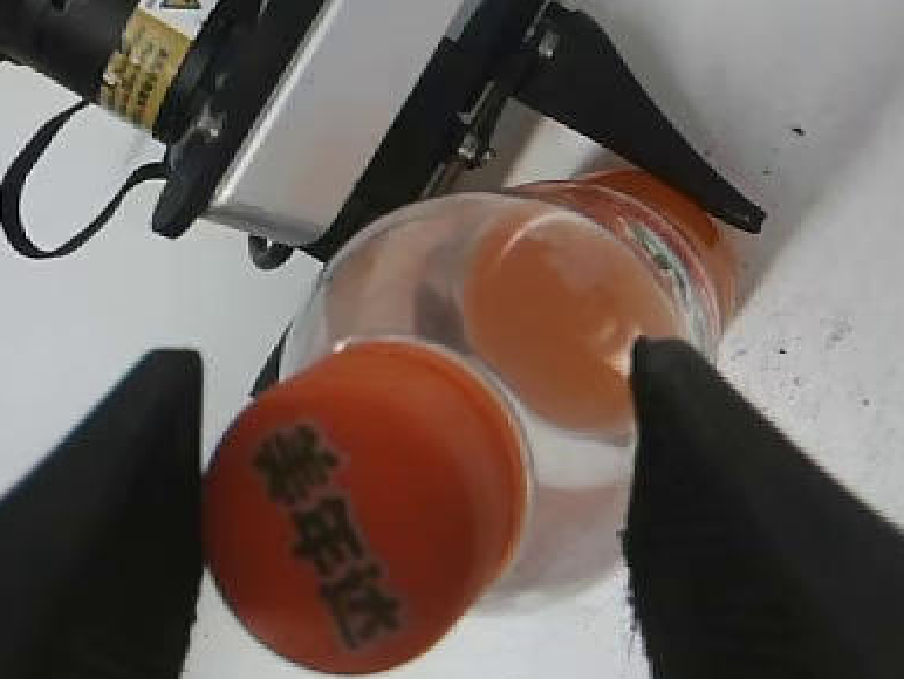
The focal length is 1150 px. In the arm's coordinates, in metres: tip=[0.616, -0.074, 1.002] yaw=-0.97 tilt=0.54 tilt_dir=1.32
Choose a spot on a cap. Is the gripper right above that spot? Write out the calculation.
Cap: at (361, 504)
Spot straight below the gripper: (420, 438)
Error right in the image ≈ 0.001 m
Error up in the image ≈ -0.003 m
Image right, in the arm's axes = (cos(yaw), sin(yaw)) = (cos(-0.97), sin(-0.97)) = (0.565, -0.825)
Image up, in the arm's axes = (-sin(yaw), cos(yaw)) = (0.825, 0.565)
Move = error right * image right + error up * image up = 0.001 * (0.565, -0.825) + (-0.003) * (0.825, 0.565) = (-0.002, -0.003) m
Goal = tip + move = (0.616, -0.074) + (-0.002, -0.003) = (0.614, -0.077) m
Distance to move = sqrt((-0.002)^2 + (-0.003)^2) = 0.004 m
Lined up (within 0.02 m)? 0.004 < 0.02, so yes
